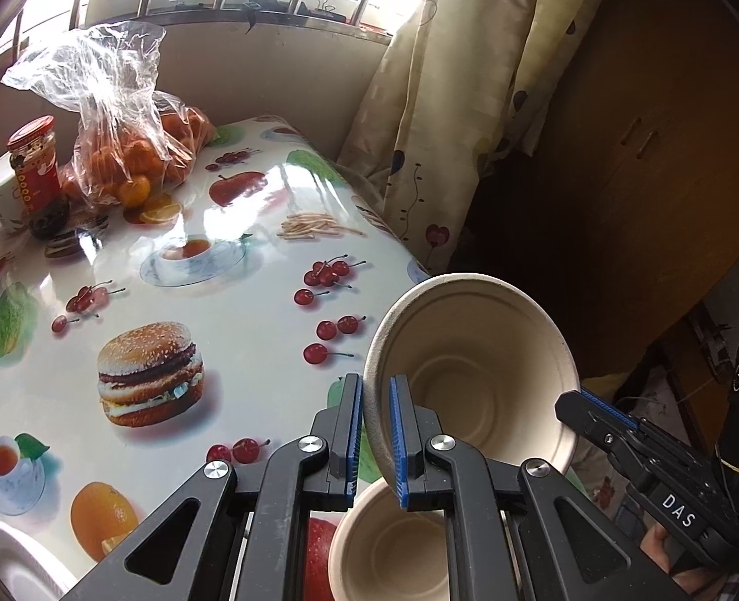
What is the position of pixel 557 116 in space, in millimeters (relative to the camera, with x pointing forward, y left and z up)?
(634, -530, 526)

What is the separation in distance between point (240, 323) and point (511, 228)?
0.826 m

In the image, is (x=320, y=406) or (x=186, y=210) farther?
(x=186, y=210)

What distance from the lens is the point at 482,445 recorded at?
16.2 cm

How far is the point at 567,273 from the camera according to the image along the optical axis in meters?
0.729

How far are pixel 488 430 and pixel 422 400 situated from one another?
48mm

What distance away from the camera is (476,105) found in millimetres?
382

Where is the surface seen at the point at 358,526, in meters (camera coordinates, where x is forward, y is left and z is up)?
(0.140, 0.007, -0.128)

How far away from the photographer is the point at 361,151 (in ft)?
2.073

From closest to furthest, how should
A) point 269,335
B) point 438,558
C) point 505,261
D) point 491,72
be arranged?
1. point 438,558
2. point 269,335
3. point 491,72
4. point 505,261

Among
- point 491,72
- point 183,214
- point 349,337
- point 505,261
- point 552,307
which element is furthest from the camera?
point 505,261

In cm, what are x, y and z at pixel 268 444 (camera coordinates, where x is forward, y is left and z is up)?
(18.9, 7.1, -10.0)

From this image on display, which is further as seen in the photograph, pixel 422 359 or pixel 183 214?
pixel 183 214

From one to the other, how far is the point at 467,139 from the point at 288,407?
44.4 centimetres

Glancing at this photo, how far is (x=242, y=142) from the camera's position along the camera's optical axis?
1.326 ft

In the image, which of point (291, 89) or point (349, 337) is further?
point (291, 89)

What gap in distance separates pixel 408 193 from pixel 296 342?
340mm

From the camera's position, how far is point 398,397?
0.104m

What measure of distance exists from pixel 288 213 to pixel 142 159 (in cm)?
19.3

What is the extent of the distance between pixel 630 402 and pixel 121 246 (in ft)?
4.265

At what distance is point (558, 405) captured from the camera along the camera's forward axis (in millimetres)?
137

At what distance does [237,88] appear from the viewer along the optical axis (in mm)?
428

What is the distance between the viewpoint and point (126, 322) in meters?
0.199
